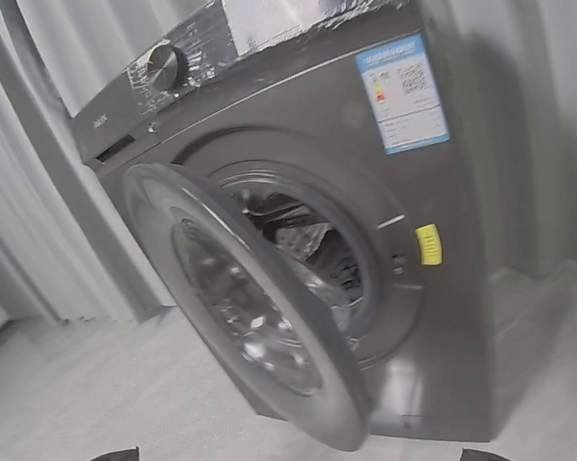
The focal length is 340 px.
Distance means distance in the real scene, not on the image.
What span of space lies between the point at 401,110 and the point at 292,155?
0.473ft

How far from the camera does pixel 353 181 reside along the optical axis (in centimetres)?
40.8

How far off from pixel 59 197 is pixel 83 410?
930 mm

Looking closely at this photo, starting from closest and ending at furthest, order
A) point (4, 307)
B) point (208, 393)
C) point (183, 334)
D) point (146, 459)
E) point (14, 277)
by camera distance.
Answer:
point (146, 459)
point (208, 393)
point (183, 334)
point (14, 277)
point (4, 307)

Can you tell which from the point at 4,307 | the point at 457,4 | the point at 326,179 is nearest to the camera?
the point at 326,179

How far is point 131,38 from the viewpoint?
1014 millimetres

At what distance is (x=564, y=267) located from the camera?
0.871m

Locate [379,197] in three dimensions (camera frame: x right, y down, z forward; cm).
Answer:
(10.7, -4.1, 40.3)

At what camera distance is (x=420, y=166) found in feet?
1.186

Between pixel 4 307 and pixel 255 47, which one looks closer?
pixel 255 47

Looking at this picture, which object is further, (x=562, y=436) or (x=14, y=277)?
(x=14, y=277)

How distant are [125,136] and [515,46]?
0.818 meters

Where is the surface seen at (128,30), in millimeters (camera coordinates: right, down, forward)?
(-516, -668, 1005)

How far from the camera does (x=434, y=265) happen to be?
0.408 meters

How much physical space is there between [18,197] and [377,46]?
1.790 m

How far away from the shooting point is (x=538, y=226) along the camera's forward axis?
31.41 inches

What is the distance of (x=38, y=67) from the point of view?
117.1cm

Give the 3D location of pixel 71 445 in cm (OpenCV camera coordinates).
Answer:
(-84.5, 79.7, 101.9)

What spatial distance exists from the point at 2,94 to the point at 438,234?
166.7 cm

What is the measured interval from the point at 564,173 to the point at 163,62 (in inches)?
37.81

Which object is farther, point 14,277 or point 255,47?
point 14,277

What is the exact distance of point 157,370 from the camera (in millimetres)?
1276

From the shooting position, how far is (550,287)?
32.88 inches
